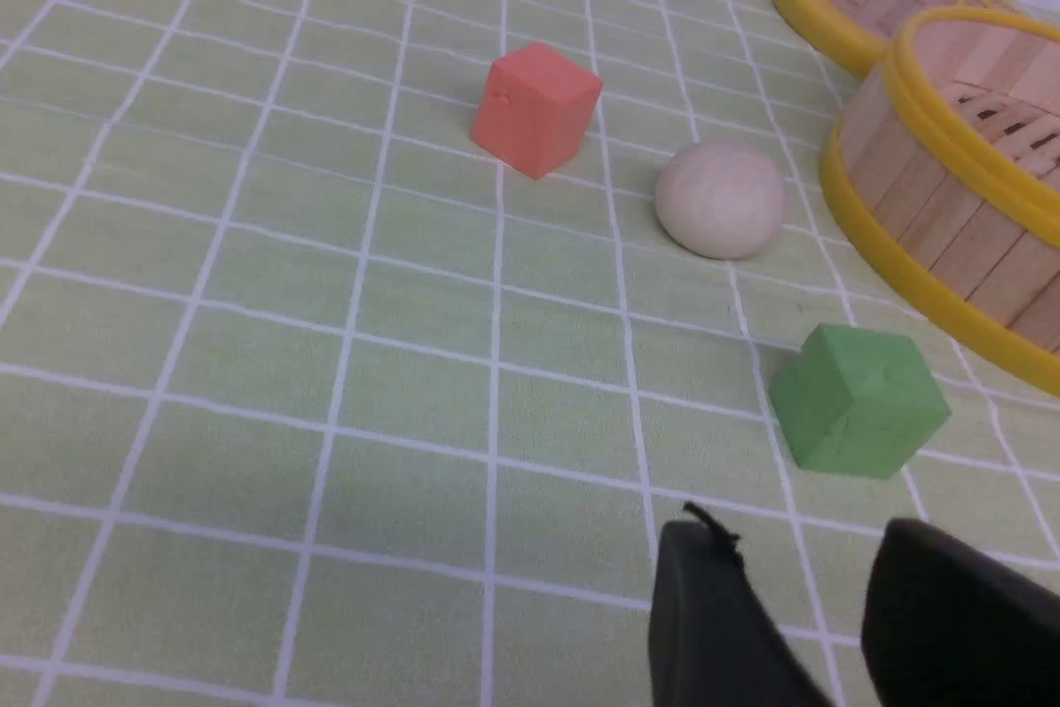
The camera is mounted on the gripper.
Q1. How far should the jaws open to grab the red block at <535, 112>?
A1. 4.7 cm

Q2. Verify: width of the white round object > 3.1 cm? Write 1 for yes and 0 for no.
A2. 1

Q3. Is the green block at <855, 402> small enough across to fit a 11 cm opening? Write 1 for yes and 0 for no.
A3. 1

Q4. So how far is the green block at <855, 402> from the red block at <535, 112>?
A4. 16.2 cm

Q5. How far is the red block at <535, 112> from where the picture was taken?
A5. 34.6 cm

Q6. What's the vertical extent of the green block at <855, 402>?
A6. 3.4 cm

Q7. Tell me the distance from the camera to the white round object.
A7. 34.6 cm

